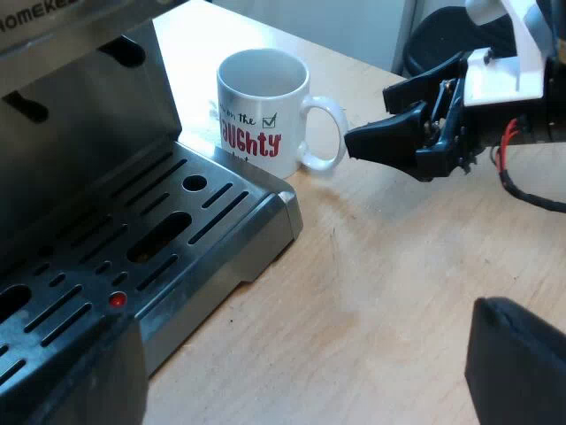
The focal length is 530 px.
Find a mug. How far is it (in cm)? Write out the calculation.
Location: (263, 111)
Opposite edges: (279, 50), (286, 176)
Size in pixels = √((286 − 279)² + (176 − 50)²) = 126 px
True size ≈ 11.4 cm
Depth = focal length × true size / size in pixels = 530 × 11.4 / 126 = 48.0 cm
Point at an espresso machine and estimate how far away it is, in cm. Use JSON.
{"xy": [88, 115], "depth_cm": 37.1}
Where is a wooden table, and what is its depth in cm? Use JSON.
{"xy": [380, 292], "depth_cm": 42.4}
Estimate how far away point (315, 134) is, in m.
0.559
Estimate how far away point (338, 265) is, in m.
0.440
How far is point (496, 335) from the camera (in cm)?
10.6
